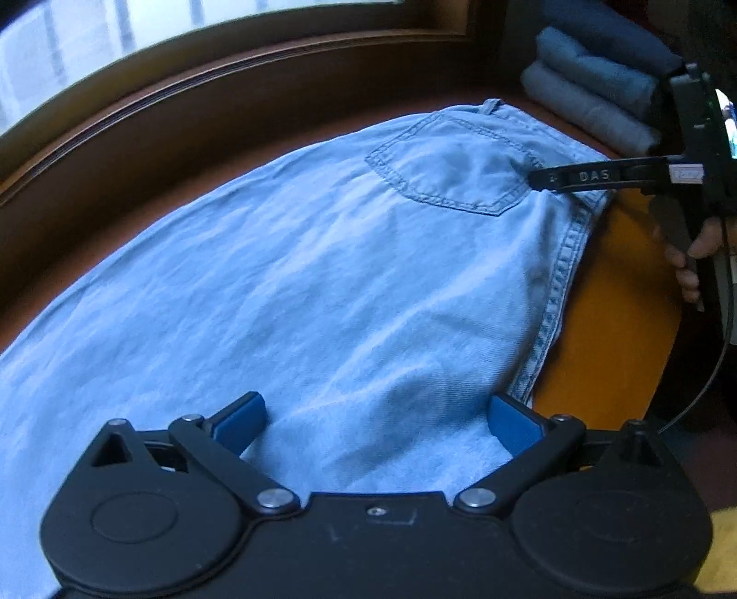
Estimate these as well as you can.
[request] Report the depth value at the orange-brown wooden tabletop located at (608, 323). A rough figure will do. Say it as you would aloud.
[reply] twenty centimetres
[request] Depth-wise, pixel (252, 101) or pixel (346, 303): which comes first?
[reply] pixel (346, 303)
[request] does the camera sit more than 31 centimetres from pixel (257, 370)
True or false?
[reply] false
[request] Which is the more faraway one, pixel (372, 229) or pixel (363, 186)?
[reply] pixel (363, 186)
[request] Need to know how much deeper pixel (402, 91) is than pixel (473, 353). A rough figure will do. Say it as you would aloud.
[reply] twenty-eight centimetres
